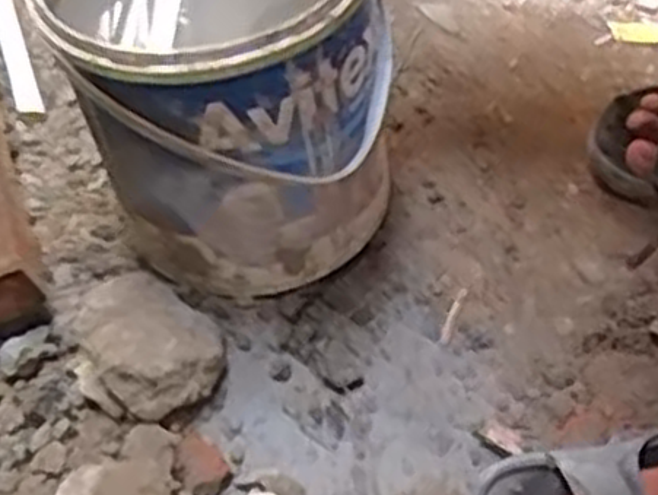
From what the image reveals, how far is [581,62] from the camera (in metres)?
0.758

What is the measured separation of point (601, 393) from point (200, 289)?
25.1cm

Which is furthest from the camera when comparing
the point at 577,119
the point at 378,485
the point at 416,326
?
the point at 577,119

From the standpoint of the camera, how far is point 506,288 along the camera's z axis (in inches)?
25.45

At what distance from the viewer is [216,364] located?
0.607m

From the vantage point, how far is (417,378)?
2.046 ft

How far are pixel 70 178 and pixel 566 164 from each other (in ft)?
1.117

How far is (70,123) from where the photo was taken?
771 mm

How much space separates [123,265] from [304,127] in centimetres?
19.1

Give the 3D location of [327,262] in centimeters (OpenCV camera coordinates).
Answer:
(-0.1, 0.9, 65.2)

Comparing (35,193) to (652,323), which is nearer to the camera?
(652,323)

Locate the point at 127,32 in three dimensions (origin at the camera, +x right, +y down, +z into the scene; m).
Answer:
(-0.122, -0.130, 0.656)

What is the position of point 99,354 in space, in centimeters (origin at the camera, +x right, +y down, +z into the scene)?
(-12.7, 6.0, 58.9)

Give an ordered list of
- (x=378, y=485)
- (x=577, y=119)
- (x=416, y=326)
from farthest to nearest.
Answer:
(x=577, y=119) → (x=416, y=326) → (x=378, y=485)

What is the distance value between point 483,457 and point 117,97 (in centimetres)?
27.9

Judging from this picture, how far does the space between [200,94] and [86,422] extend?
208 mm

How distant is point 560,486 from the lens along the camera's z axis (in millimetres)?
528

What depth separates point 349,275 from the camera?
2.182 feet

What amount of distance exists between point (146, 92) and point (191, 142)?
3.5cm

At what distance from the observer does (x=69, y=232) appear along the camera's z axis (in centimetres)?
71.6

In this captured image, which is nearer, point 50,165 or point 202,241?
point 202,241

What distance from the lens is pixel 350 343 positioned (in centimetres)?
63.6

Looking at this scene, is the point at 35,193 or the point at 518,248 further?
the point at 35,193
